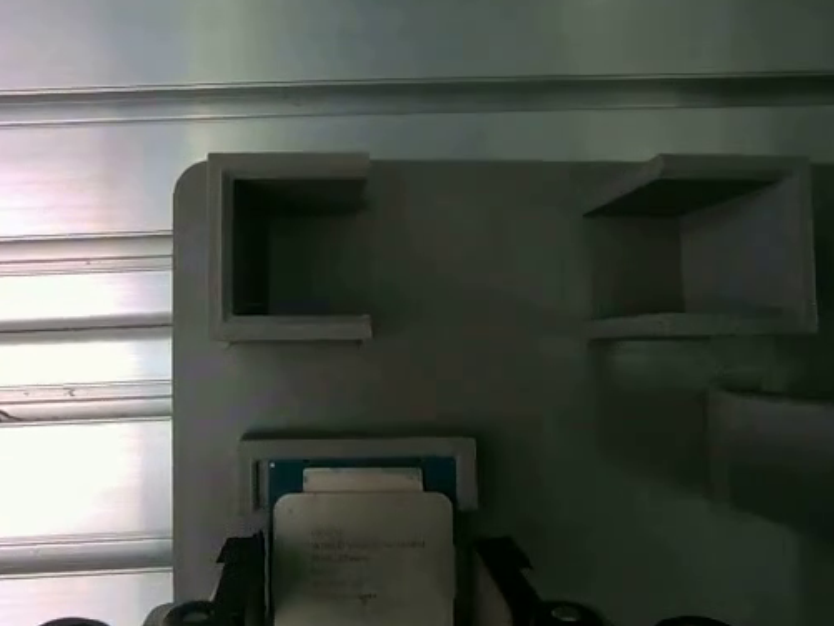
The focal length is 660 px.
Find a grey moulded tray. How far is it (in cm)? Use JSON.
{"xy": [701, 240], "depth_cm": 16.5}
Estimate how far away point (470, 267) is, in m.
0.173
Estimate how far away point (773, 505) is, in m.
0.154
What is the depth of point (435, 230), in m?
0.173
